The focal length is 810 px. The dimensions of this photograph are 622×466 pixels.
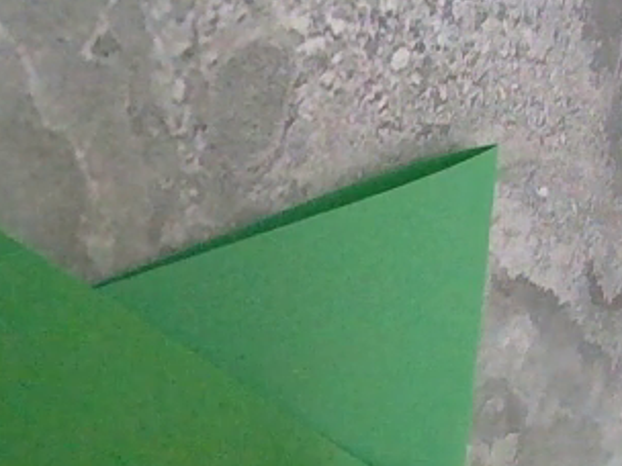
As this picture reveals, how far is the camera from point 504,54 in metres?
0.107

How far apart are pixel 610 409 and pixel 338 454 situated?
123mm

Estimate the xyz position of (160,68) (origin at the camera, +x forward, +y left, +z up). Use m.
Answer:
(0.063, 0.012, 0.013)

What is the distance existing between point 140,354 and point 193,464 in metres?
0.013

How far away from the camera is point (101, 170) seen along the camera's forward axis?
0.061 metres

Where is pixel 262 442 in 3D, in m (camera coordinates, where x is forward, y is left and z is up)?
(0.078, 0.005, -0.020)

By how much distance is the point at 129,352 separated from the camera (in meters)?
0.064

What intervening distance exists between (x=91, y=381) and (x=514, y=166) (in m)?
0.075

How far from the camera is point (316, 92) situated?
0.258ft

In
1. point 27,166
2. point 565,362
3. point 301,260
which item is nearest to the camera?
point 27,166

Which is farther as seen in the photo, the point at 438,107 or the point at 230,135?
the point at 438,107

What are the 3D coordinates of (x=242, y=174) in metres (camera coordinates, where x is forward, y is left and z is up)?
(0.073, 0.006, 0.005)

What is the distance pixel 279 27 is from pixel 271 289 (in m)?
0.024

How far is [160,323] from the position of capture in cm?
6.9

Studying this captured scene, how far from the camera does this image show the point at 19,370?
0.189ft

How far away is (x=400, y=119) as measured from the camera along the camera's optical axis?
0.091 meters

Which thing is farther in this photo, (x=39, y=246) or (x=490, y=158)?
(x=490, y=158)

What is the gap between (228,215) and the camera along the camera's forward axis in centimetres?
7.3

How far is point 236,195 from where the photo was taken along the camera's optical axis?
0.073 meters

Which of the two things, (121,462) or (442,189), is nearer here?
(121,462)

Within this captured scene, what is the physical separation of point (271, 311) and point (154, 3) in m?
0.031

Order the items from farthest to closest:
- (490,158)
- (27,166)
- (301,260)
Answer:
(490,158) > (301,260) > (27,166)
